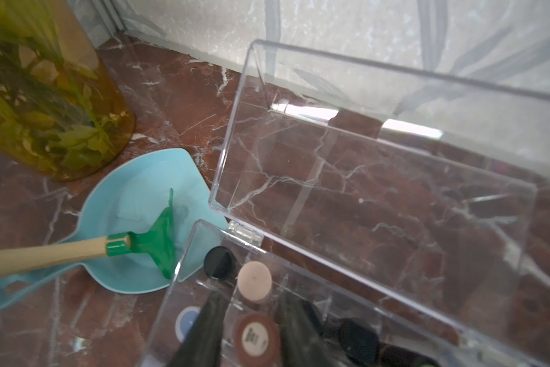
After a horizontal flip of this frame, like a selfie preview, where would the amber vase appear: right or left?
right
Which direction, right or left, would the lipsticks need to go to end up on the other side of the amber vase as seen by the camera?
left
